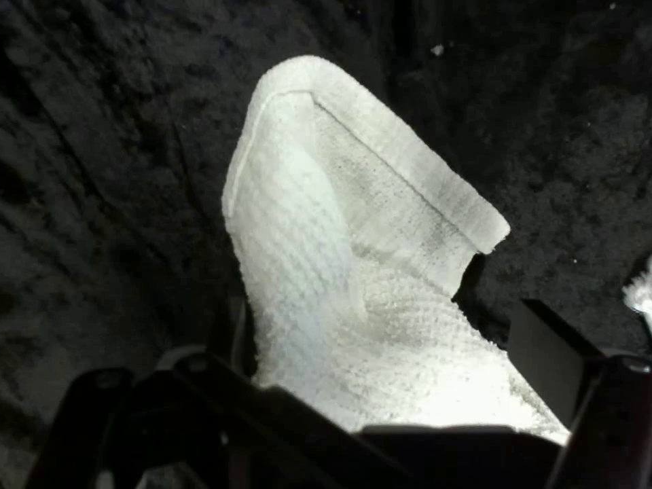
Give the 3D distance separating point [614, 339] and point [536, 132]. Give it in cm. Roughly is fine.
11 centimetres
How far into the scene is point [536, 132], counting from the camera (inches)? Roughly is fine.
It's 8 inches away.
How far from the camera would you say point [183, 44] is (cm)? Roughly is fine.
Somewhere near 18 centimetres.
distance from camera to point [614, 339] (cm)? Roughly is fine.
About 25 centimetres from the camera.
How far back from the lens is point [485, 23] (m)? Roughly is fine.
The camera is 0.20 metres from point [485, 23].
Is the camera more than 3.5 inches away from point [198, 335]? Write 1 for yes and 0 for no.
1
